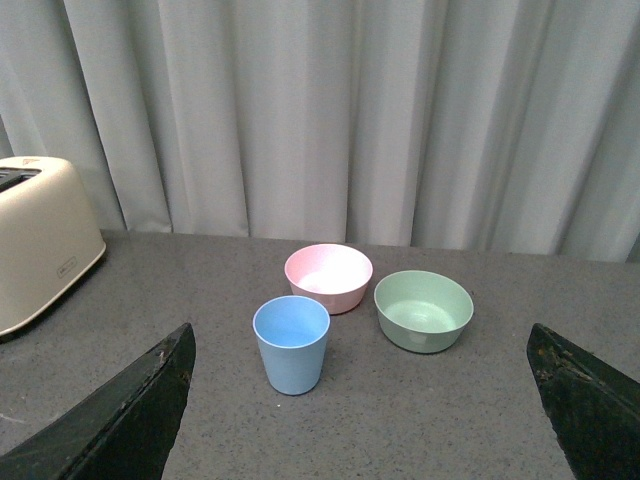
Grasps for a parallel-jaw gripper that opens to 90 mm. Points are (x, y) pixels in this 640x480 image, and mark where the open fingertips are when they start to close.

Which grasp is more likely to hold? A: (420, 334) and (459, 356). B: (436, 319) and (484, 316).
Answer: B

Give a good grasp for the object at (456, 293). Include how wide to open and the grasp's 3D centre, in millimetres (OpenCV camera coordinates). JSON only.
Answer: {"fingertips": [[435, 330], [443, 361]], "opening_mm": 50, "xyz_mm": [136, 115, 455]}

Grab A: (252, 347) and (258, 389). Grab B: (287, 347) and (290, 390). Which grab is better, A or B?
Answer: B

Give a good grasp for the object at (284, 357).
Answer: [[250, 362], [336, 360]]

